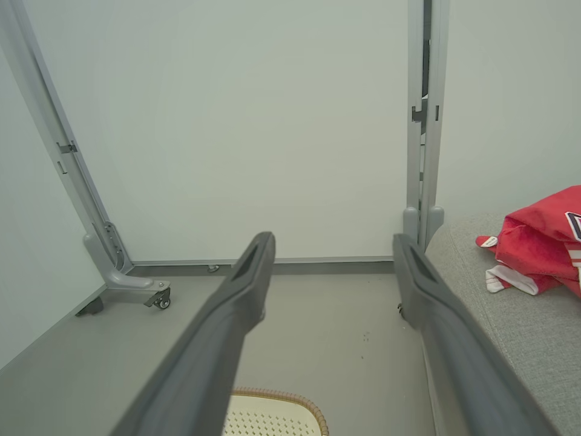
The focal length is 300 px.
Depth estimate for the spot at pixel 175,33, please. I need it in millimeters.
735 millimeters.

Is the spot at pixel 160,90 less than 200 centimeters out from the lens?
Yes.

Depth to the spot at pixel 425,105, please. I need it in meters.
0.677 meters.

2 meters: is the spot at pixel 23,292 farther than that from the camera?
No.

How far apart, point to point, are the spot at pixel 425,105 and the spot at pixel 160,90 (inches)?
26.6 inches.

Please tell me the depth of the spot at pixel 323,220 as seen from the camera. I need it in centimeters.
86.2 centimeters.

